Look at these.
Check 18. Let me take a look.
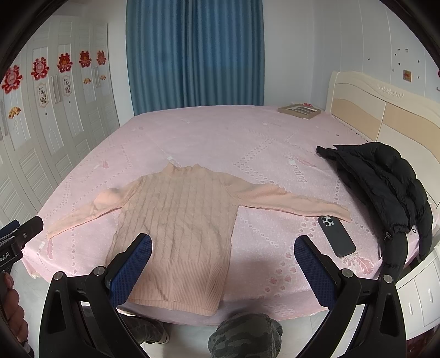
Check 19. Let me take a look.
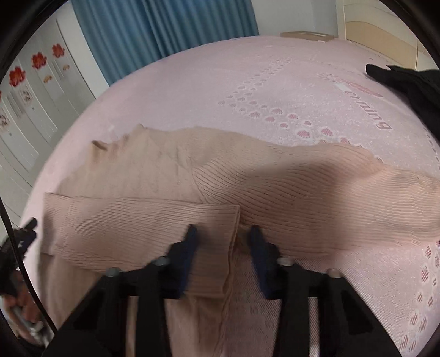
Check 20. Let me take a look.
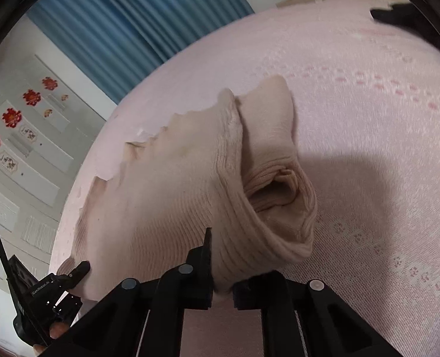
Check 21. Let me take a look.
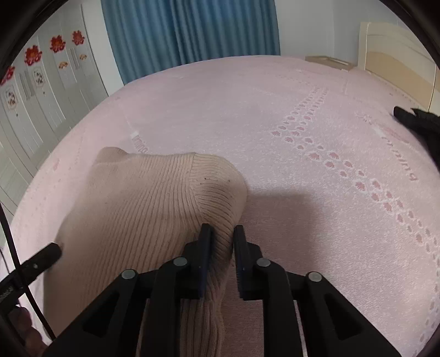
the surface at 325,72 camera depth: 61.2 cm
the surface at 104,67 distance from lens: 139.8 cm
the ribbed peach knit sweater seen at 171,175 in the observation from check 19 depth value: 18.1 cm
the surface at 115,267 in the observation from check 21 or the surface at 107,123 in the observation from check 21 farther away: the surface at 107,123 in the observation from check 21
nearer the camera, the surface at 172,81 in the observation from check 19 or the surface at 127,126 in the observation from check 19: the surface at 127,126 in the observation from check 19
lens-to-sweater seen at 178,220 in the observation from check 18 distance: 46.1 cm
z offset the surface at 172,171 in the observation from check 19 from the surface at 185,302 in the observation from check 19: 8.1 cm
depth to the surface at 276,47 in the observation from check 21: 134.4 cm
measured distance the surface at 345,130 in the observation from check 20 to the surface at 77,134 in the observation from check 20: 237.3 cm
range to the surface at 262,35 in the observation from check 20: 43.6 cm
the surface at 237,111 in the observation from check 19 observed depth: 24.1 cm
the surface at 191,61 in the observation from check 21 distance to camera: 146.8 cm
